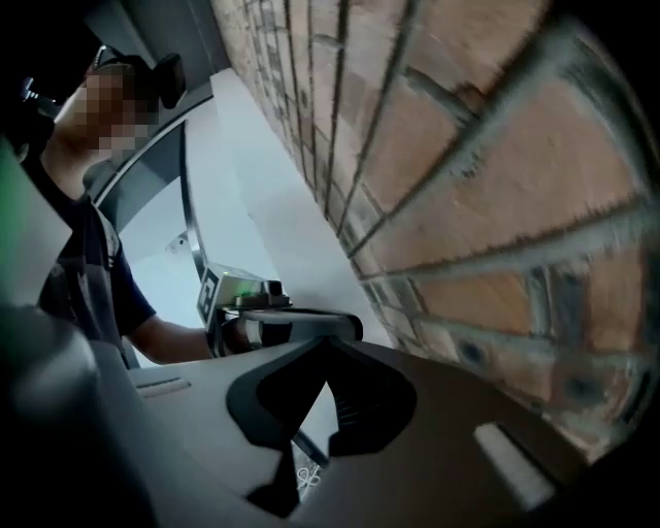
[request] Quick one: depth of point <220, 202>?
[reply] About 24.4 in
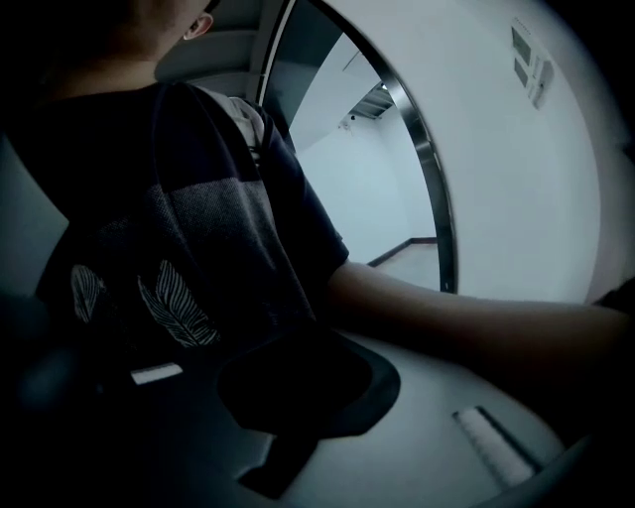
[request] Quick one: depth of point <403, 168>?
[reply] About 111.2 in
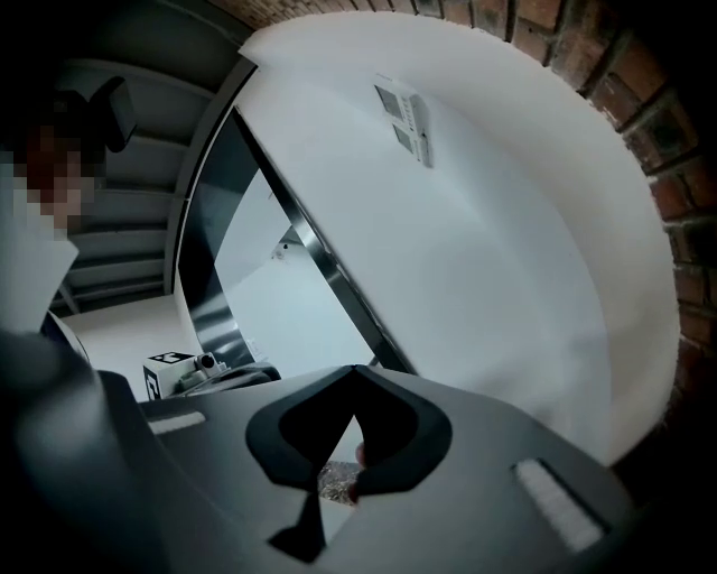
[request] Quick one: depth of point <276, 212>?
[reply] About 72.8 in
